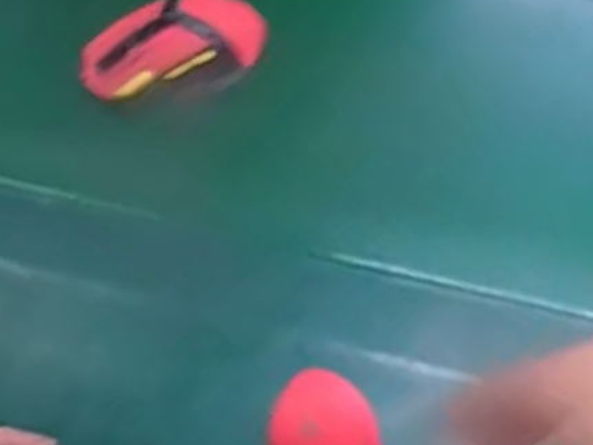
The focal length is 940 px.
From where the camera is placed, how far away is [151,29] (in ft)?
2.02

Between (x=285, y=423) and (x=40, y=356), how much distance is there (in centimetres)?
18.4

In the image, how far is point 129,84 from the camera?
2.012 feet

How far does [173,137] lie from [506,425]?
575 mm

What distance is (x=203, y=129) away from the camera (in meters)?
0.80

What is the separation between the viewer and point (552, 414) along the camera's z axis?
10.05 inches

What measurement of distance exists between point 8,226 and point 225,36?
190 millimetres

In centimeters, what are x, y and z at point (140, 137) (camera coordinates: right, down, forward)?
(-13.0, -7.1, 79.2)

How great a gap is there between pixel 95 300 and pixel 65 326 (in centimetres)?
2.4

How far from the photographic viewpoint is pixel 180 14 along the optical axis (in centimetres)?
61.5

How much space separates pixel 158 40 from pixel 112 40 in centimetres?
3.1

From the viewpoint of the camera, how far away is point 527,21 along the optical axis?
26.19 inches

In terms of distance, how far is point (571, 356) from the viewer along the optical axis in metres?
0.26

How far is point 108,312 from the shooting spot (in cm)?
60.6

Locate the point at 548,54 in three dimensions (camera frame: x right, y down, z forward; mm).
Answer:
(178, -119, 654)

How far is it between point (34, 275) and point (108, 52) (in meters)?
0.15

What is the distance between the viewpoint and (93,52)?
2.050ft

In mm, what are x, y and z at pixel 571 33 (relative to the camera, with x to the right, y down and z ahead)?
(195, -134, 653)
